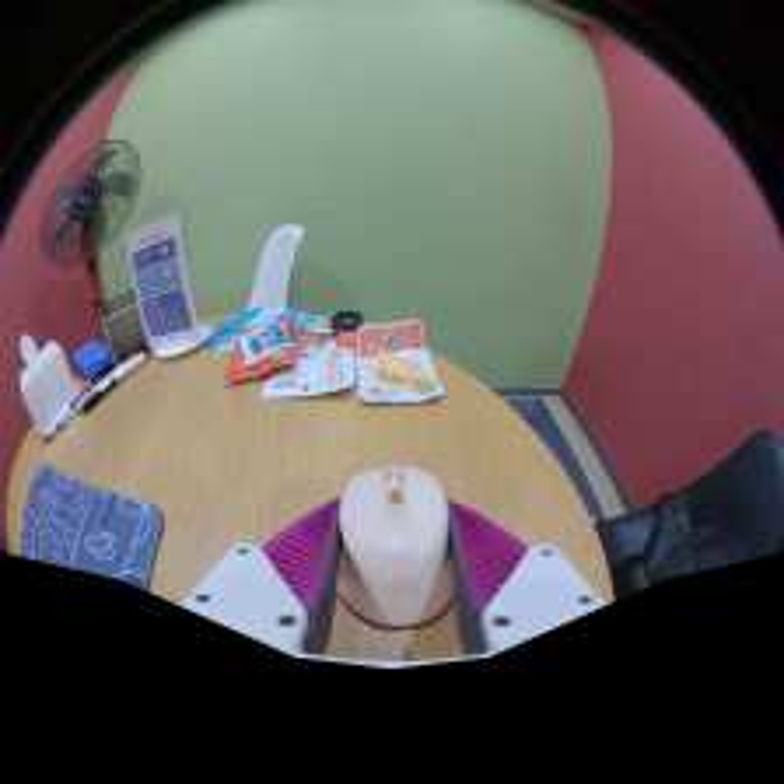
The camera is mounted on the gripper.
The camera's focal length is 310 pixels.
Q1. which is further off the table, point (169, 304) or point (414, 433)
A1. Point (169, 304)

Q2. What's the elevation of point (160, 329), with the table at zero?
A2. About 4.3 cm

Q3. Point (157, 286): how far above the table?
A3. About 10.7 cm

